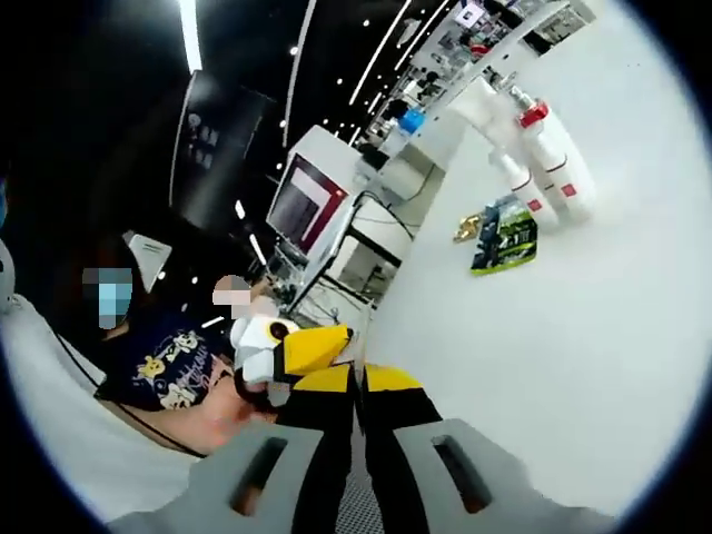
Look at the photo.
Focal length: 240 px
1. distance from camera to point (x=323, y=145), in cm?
Point (x=323, y=145) sits about 436.5cm away.
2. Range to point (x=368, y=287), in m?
Its depth is about 2.608m.
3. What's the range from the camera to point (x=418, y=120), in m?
The depth is 2.559m.
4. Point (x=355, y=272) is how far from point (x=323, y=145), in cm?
Approximately 312.4cm.
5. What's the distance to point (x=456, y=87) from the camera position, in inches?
It's 84.4in away.
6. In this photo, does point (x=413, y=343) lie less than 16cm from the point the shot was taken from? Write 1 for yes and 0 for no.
0
